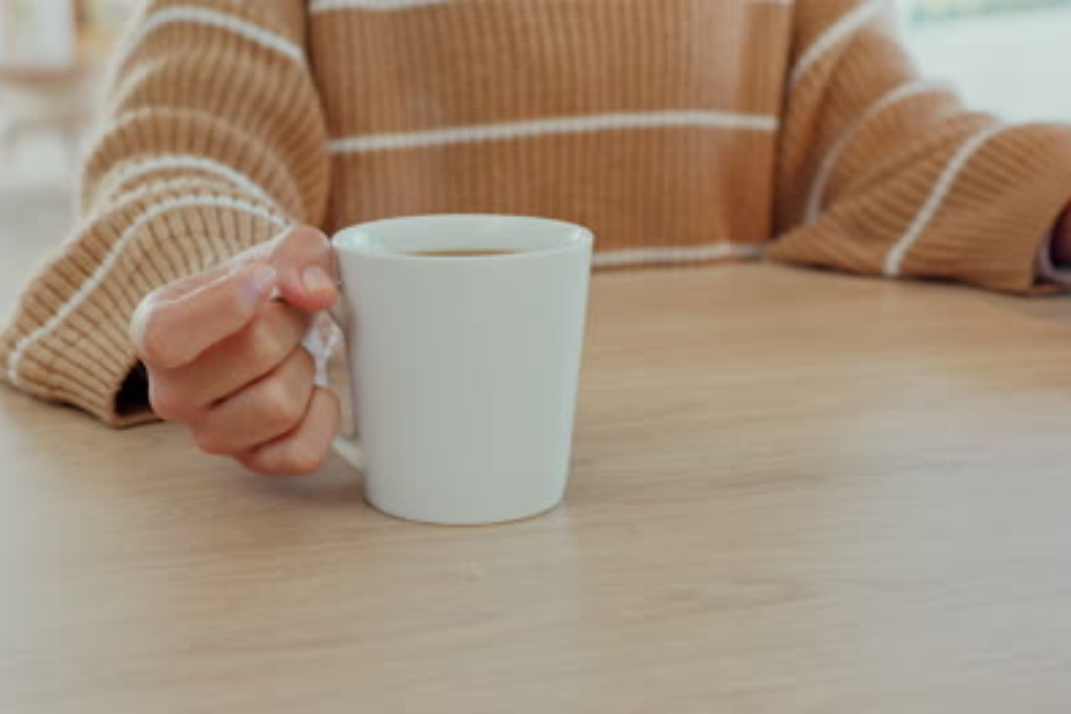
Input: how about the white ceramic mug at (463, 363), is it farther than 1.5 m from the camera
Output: No.
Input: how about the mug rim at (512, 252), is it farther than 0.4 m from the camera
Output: Yes.
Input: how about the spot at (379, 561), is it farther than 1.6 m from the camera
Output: No.
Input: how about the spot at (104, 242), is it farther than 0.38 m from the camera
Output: Yes.
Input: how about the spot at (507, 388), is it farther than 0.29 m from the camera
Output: Yes.
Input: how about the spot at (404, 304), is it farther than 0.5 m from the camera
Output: Yes.
